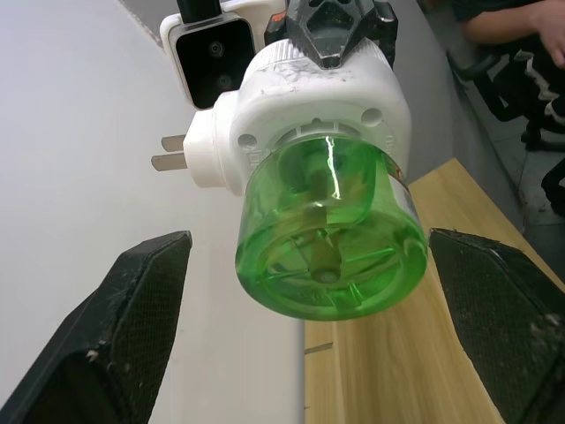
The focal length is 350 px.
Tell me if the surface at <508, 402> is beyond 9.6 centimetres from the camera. no
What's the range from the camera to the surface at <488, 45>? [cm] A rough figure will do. Maybe 87 centimetres.
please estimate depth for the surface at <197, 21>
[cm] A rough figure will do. That's 17 centimetres.
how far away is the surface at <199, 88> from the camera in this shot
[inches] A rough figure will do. 7 inches, roughly.
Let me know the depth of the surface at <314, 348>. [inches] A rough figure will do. 18 inches from the camera.
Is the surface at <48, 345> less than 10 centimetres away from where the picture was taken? yes
